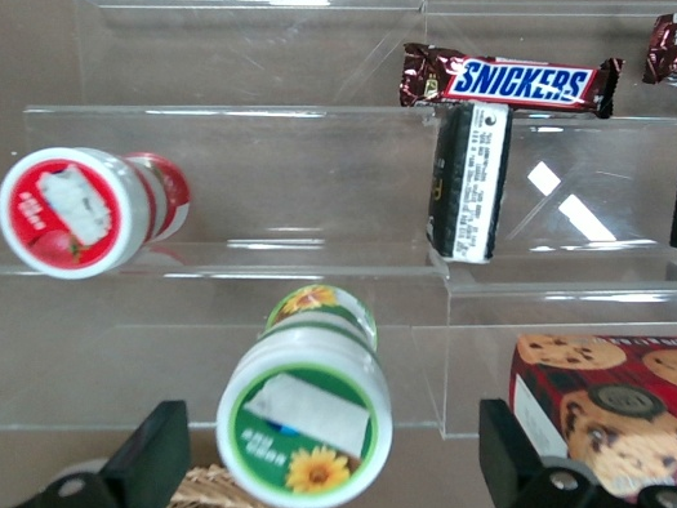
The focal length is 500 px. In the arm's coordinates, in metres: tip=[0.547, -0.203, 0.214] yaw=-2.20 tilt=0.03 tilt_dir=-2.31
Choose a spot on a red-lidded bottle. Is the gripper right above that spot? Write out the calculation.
Red-lidded bottle: pixel (78, 212)
Going straight down, the gripper lands at: (335, 405)
Error right in the image ~ -0.105 m
Error up in the image ~ 0.058 m
Image right, in the arm's axes = (cos(yaw), sin(yaw)) = (cos(-2.20), sin(-2.20)) = (-0.589, -0.808)
Image up, in the arm's axes = (-sin(yaw), cos(yaw)) = (0.808, -0.589)
Move = error right * image right + error up * image up = -0.105 * (-0.589, -0.808) + 0.058 * (0.808, -0.589) = (0.109, 0.051) m
Goal = tip + move = (0.547, -0.203) + (0.109, 0.051) = (0.656, -0.152) m
Length of the move = sqrt(0.109**2 + 0.051**2) = 0.120 m
Lined up (within 0.02 m)? 0.120 >= 0.02, so no
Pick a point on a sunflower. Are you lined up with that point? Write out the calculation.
Sunflower: pixel (319, 471)
Going straight down, the gripper lands at: (335, 405)
Error right in the image ~ -0.006 m
Error up in the image ~ -0.021 m
Image right, in the arm's axes = (cos(yaw), sin(yaw)) = (cos(-2.20), sin(-2.20)) = (-0.589, -0.808)
Image up, in the arm's axes = (-sin(yaw), cos(yaw)) = (0.808, -0.589)
Move = error right * image right + error up * image up = -0.006 * (-0.589, -0.808) + (-0.021) * (0.808, -0.589) = (-0.013, 0.017) m
Goal = tip + move = (0.547, -0.203) + (-0.013, 0.017) = (0.534, -0.186) m
Length of the move = sqrt((-0.013)**2 + 0.017**2) = 0.021 m
Lined up (within 0.02 m)? 0.021 >= 0.02, so no
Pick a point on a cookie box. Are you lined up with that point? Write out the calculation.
Cookie box: pixel (645, 422)
Going straight down, the gripper lands at: (335, 405)
Error right in the image ~ 0.101 m
Error up in the image ~ -0.012 m
Image right, in the arm's axes = (cos(yaw), sin(yaw)) = (cos(-2.20), sin(-2.20)) = (-0.589, -0.808)
Image up, in the arm's axes = (-sin(yaw), cos(yaw)) = (0.808, -0.589)
Move = error right * image right + error up * image up = 0.101 * (-0.589, -0.808) + (-0.012) * (0.808, -0.589) = (-0.069, -0.075) m
Goal = tip + move = (0.547, -0.203) + (-0.069, -0.075) = (0.478, -0.278) m
Length of the move = sqrt((-0.069)**2 + (-0.075)**2) = 0.102 m
Lined up (within 0.02 m)? 0.102 >= 0.02, so no
